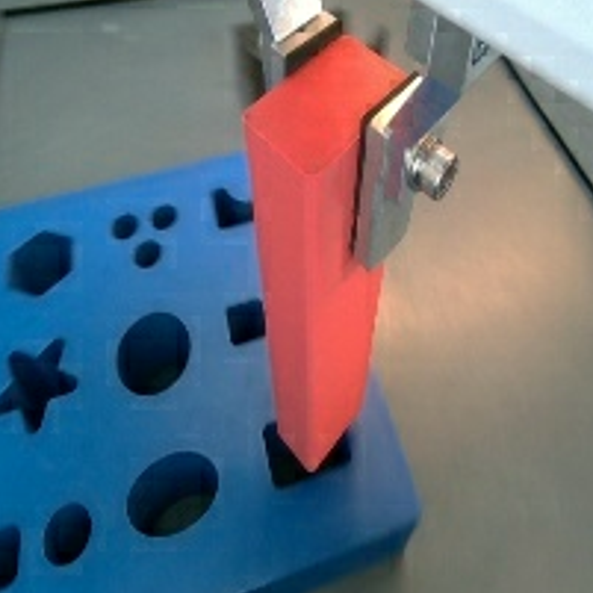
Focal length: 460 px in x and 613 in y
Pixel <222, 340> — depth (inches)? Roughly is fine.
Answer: Around 11 inches
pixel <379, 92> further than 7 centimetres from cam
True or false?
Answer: True
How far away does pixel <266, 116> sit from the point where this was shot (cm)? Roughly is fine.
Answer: Around 12 centimetres
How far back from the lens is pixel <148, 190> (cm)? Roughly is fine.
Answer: Around 33 centimetres
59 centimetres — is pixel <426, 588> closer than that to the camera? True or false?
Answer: True
